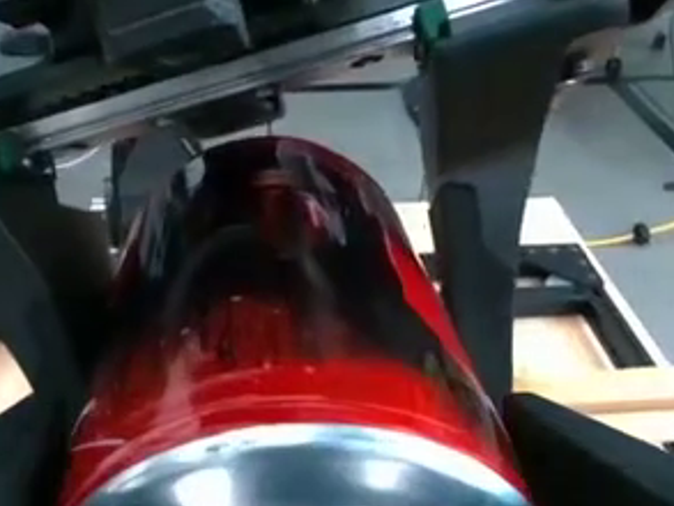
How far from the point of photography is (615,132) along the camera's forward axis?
2.828 m

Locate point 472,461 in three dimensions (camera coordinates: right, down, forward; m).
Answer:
(0.015, 0.024, 0.088)

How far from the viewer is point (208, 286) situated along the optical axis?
11.1 centimetres

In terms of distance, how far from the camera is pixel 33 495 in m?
0.081

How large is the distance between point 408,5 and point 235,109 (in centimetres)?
3.9

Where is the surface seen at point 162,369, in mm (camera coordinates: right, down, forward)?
(-24, 16, 97)

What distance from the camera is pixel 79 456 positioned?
8.6 cm

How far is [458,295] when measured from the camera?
0.141m

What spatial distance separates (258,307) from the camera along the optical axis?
0.105 m

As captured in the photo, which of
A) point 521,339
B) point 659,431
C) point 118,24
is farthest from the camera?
point 521,339

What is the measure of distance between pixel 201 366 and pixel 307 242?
0.032 metres

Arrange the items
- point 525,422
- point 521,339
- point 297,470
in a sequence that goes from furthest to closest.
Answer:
1. point 521,339
2. point 525,422
3. point 297,470

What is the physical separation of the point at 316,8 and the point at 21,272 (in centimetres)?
7.5

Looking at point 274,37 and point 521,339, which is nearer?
point 274,37

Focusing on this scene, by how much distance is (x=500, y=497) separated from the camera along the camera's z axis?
0.288 feet

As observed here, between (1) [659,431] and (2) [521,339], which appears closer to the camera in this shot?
(1) [659,431]

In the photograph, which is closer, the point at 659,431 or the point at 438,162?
the point at 438,162

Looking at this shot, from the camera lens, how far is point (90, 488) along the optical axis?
0.083 metres

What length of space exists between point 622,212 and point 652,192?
181mm

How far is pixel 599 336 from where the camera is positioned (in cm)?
66.4

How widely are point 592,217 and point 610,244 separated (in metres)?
0.135

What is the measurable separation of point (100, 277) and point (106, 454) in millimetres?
81

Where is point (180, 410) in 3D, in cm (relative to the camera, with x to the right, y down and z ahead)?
(-1.9, 1.9, 8.8)
